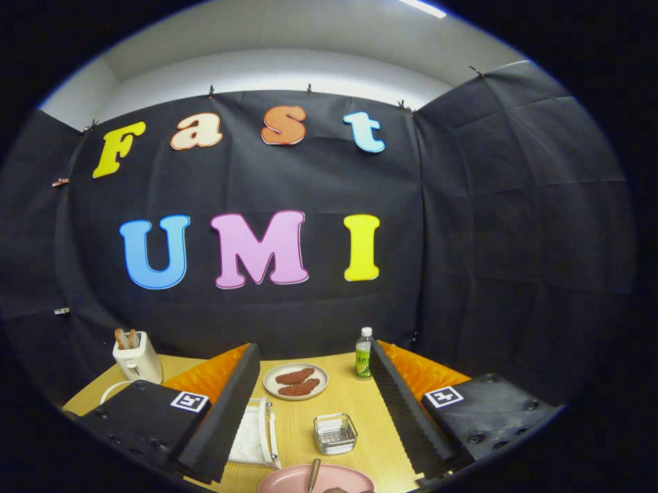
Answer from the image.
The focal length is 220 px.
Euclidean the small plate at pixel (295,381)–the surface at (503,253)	87 cm
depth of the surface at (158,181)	66 cm
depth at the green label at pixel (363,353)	53 cm
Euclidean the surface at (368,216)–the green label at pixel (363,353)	61 cm
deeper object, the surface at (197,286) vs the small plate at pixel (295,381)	The surface at (197,286)
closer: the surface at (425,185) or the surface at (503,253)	The surface at (503,253)
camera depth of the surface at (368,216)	91 cm
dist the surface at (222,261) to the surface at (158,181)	47 cm
